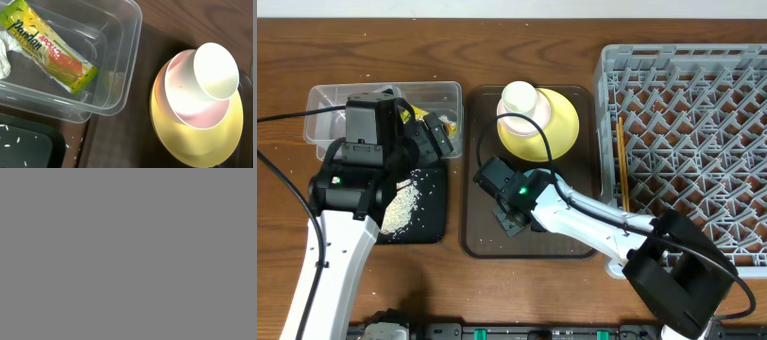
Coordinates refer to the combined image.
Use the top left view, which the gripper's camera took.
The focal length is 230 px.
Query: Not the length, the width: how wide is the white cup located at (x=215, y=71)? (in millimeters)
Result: 81
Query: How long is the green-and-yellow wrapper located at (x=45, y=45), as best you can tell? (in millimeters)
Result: 135
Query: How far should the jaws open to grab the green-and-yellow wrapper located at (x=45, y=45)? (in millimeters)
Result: 44
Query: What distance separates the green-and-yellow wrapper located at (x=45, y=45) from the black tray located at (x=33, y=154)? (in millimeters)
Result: 141
